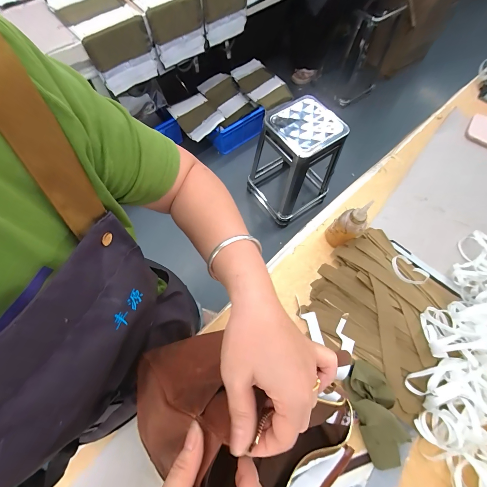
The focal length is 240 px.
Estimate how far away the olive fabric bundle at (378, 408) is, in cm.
43.5
